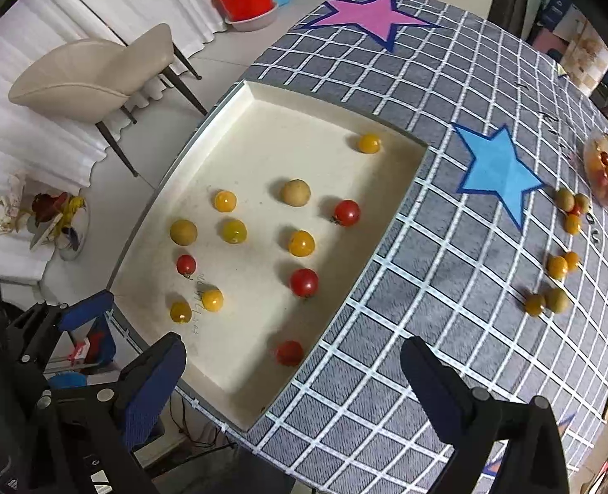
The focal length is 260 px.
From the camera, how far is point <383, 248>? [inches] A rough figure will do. 8 inches.
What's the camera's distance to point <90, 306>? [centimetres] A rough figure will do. 15 centimetres.
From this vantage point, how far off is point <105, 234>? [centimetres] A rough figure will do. 98 centimetres.
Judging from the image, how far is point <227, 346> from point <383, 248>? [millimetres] 163 millimetres.
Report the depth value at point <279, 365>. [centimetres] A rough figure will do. 20 centimetres.
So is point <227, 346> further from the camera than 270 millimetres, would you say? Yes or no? No.
